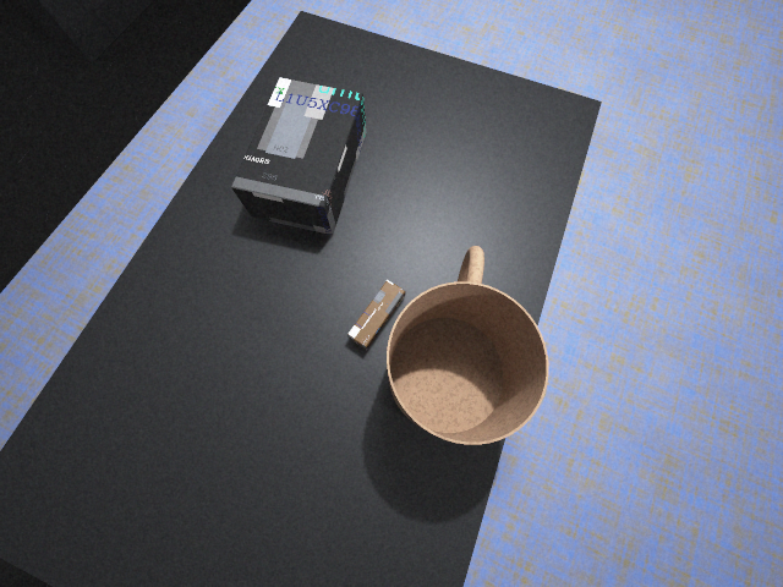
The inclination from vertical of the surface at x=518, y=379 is 1°.
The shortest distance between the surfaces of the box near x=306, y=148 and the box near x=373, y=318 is 6.7 cm.
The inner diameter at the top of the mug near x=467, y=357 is 8.8 cm.
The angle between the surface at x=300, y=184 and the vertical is 90°.
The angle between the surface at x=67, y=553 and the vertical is 90°.
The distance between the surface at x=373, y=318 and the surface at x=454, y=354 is 6.9 cm.
